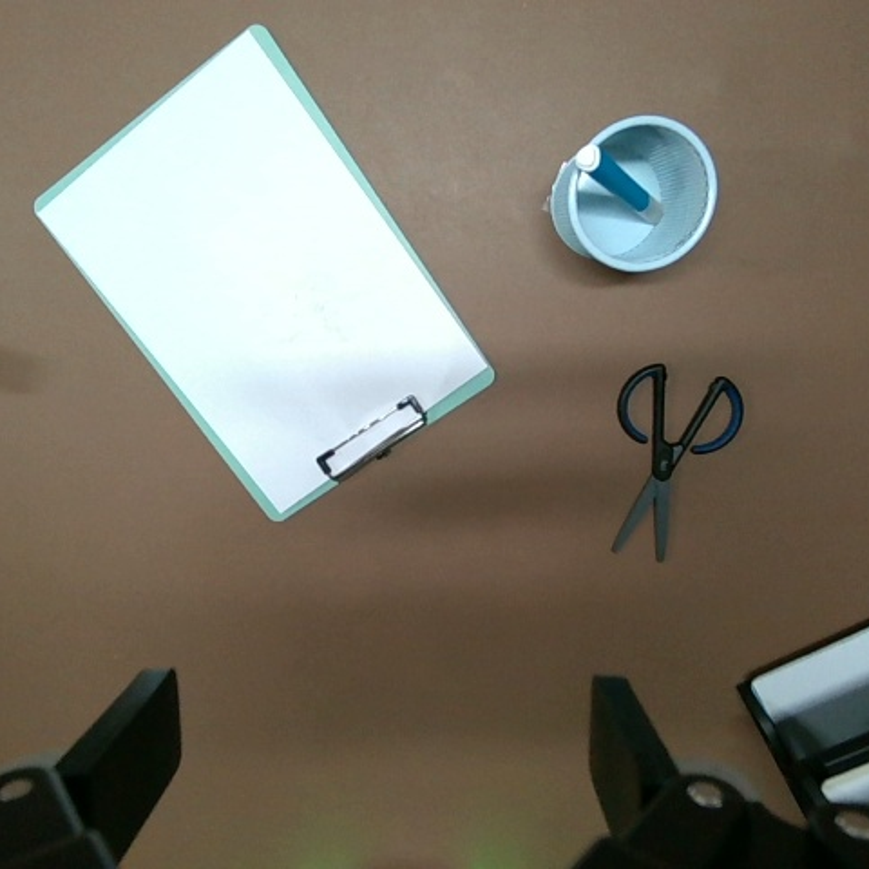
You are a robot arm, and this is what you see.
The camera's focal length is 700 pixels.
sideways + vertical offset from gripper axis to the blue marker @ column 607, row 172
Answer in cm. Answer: The sideways and vertical offset from the gripper's axis to the blue marker @ column 607, row 172 is 12.1 centimeters to the right and 19.4 centimeters up.
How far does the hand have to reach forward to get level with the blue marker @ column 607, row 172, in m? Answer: For the fingertips to be even with the blue marker @ column 607, row 172, the arm must advance 0.302 meters.
